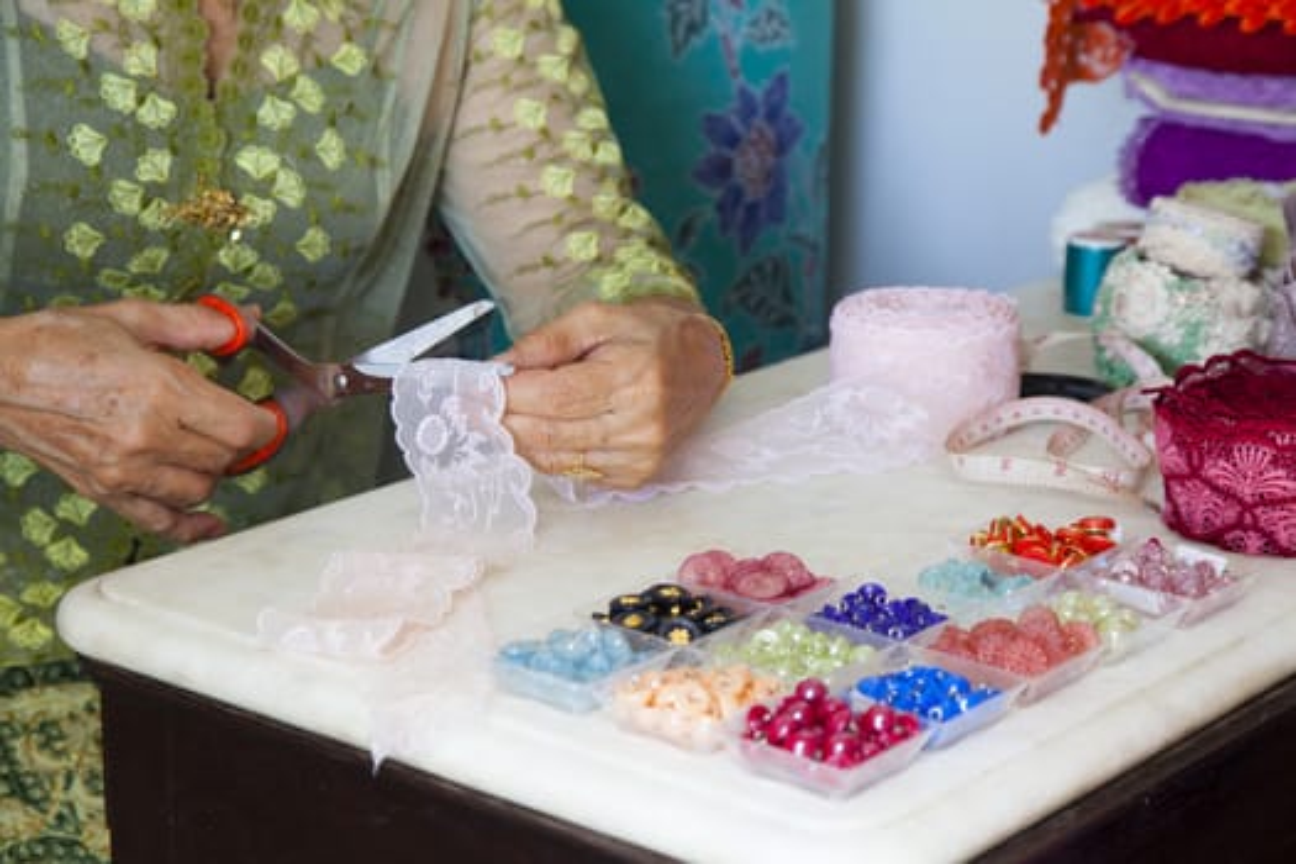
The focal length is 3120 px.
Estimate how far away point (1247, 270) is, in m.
1.829
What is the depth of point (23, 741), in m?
1.713
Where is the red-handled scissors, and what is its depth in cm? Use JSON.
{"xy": [329, 373], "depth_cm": 161.9}
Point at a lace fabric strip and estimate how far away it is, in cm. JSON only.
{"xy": [430, 569], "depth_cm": 149.9}
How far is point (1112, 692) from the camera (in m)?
1.373
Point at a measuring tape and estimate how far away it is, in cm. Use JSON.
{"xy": [1052, 462], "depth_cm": 165.1}
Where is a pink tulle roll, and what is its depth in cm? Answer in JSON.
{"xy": [931, 349], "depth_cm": 173.5}
